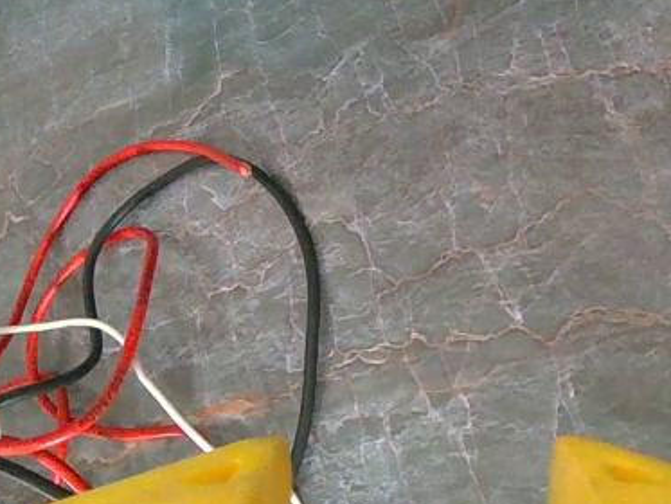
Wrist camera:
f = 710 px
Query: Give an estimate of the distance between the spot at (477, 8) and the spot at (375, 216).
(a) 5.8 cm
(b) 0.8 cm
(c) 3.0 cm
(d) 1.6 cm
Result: a
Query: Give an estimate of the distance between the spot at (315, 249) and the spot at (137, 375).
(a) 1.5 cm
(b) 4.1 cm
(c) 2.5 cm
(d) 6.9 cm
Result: d
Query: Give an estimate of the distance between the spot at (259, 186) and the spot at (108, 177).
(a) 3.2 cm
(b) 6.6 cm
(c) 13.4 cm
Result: b
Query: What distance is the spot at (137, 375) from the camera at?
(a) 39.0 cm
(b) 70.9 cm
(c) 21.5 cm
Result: c
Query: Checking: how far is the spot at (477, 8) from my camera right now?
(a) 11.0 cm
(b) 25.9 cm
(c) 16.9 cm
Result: c
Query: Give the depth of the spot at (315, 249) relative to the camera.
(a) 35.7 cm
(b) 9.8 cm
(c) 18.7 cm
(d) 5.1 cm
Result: c
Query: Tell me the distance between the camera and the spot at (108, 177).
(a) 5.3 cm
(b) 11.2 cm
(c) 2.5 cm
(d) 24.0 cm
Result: d
